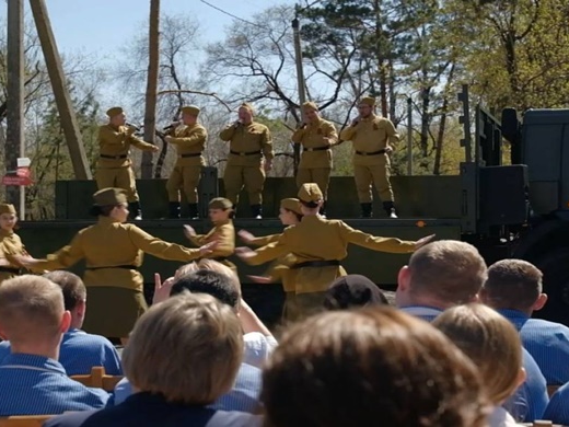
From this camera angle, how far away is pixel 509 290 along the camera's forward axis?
4315 mm

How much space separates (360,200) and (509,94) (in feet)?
57.5

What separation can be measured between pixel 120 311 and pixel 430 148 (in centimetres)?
3870

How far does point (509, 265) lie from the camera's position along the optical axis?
4385mm

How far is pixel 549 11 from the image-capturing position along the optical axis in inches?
1162

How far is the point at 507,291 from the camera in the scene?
14.2 ft

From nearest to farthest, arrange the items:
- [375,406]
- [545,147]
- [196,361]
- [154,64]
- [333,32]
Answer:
1. [375,406]
2. [196,361]
3. [545,147]
4. [154,64]
5. [333,32]

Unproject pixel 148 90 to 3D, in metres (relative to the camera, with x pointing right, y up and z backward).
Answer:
(-2.62, 2.37, -19.39)

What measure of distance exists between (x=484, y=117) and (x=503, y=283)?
6.71 m

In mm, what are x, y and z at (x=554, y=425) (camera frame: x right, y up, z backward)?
(817, -642, -3085)

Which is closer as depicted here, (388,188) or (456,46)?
(388,188)

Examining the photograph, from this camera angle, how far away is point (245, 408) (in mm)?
3047

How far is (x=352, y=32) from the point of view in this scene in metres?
39.9

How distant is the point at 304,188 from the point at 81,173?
23.1 ft

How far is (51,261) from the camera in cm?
844

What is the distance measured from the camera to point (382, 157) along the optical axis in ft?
38.0

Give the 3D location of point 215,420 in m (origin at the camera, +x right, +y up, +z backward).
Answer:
(-0.16, -0.48, -2.32)

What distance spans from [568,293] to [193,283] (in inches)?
284

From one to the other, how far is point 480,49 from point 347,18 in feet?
29.4

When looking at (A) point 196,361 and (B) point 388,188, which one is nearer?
(A) point 196,361

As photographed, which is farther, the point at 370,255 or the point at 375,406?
the point at 370,255

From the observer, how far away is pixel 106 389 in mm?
3978

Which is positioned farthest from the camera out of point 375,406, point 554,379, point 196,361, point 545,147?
point 545,147
